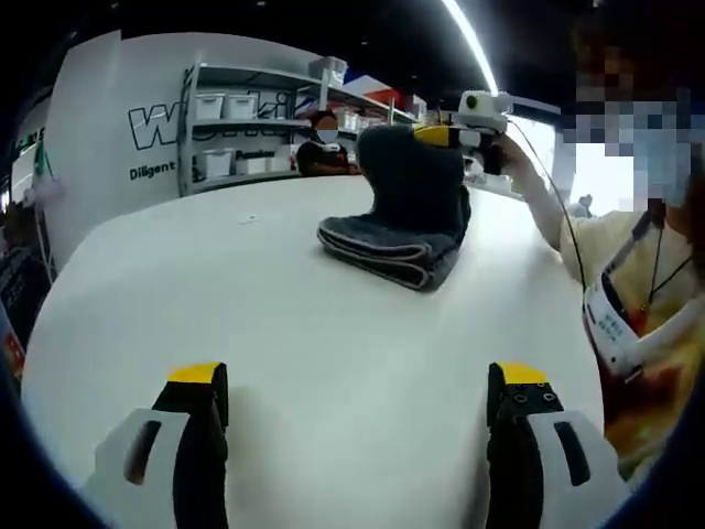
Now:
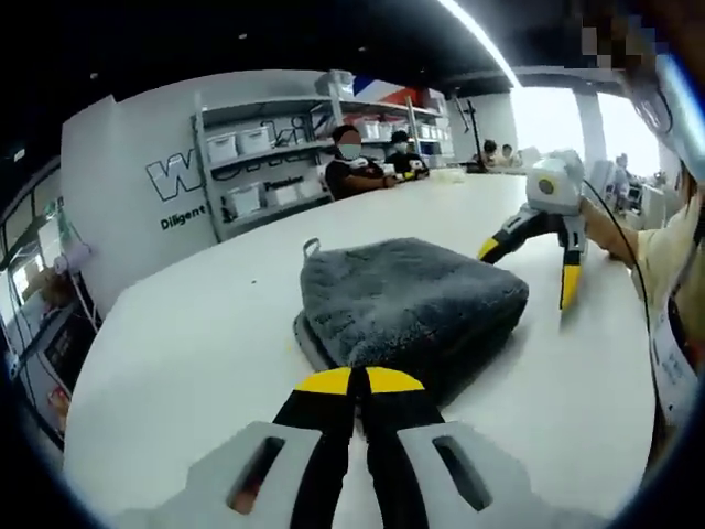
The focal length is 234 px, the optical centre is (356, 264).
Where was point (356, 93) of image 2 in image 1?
[345, 83]
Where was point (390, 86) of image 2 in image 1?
[378, 84]
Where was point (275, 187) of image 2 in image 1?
[247, 157]
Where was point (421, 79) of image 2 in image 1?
[410, 84]
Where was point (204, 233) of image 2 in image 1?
[169, 189]
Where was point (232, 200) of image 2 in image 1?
[205, 160]
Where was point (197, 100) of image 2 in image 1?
[198, 55]
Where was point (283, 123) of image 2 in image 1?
[268, 97]
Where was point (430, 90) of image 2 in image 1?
[414, 96]
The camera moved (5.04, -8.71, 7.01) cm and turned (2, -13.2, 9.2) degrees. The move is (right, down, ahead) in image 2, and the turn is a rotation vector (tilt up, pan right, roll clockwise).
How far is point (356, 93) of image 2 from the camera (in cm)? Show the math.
In image 1: (345, 83)
Lens distortion: too large to triangulate
Depth ≈ 307.5 cm
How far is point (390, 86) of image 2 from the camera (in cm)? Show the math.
In image 1: (378, 84)
Lens distortion: too large to triangulate
Depth ≈ 347.9 cm
